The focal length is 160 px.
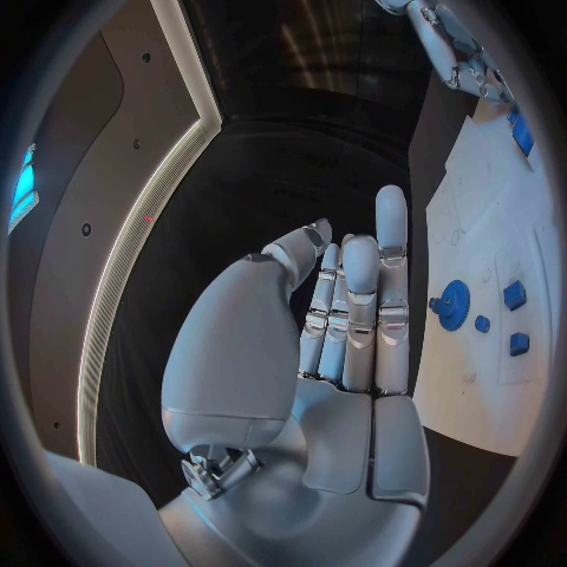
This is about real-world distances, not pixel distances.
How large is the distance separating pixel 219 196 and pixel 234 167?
273 mm

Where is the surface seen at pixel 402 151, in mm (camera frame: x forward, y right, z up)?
(786, 816, 738)

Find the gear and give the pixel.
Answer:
(454,302)

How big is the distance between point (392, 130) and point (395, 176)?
13.44 inches

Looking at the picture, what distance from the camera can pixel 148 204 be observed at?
3.969ft

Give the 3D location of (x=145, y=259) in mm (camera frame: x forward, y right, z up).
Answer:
(1116, -1261, 179)

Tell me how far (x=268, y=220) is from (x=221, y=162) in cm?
87.8

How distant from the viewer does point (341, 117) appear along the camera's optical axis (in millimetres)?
941

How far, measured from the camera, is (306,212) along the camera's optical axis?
79.1 cm

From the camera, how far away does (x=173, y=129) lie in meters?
1.296

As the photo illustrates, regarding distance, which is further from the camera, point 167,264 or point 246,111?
point 246,111

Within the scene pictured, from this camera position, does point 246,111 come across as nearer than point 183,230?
No

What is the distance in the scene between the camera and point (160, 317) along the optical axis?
0.858m

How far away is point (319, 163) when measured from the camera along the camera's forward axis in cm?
88.8

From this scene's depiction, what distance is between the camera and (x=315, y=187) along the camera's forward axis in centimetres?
82.8

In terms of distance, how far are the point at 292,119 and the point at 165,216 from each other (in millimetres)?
1393

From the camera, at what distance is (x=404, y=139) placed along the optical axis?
2.374 feet
